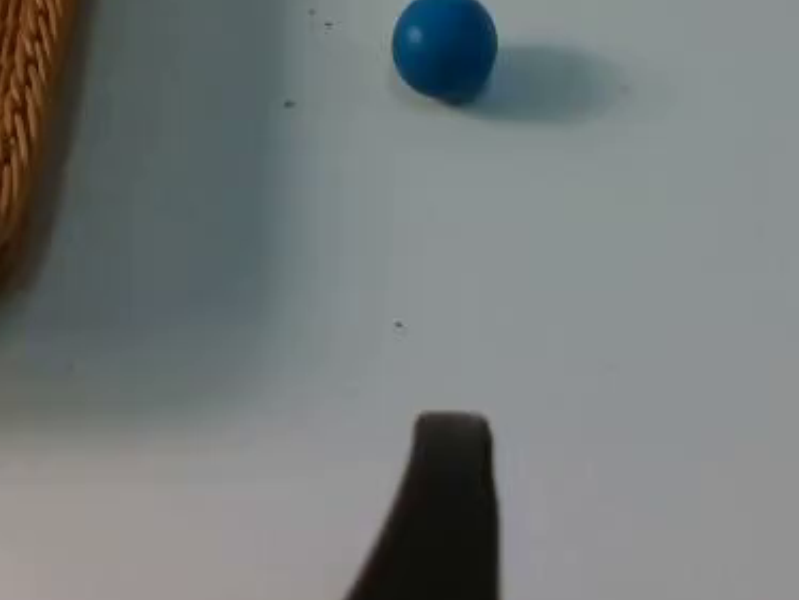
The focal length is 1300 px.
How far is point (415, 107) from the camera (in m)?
0.535
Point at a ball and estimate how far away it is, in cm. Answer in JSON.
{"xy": [445, 43], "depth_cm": 50.8}
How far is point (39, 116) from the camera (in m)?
0.492
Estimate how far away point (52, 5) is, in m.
0.521
